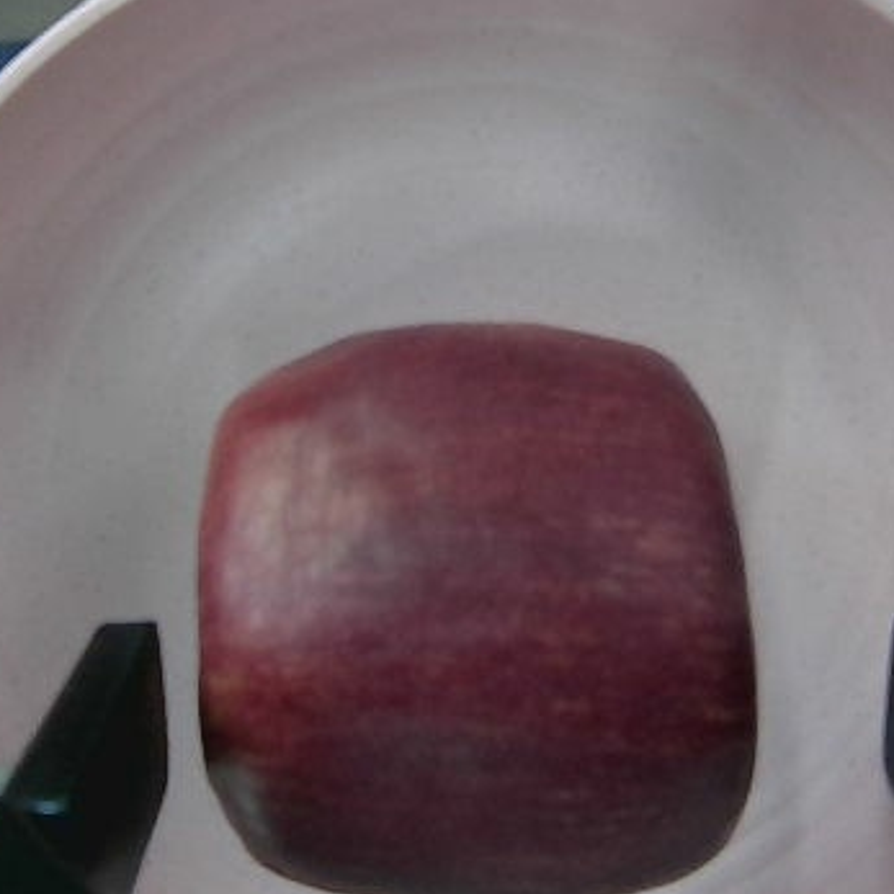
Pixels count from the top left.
Should the gripper be moved down or up in the picture so that it moves away from the apple? Down.
quick check: the plate located at (596,106) to the left of gripper? Answer yes or no. No.
The apple doesn't move. Which direction in the frame, up or down, does the plate located at (596,106) have to travel to reach it? Down.
Is 3 inches forward too far, in the sense that the gripper's fingertips would go past the plate located at (596,106)? Answer yes or no. Yes.
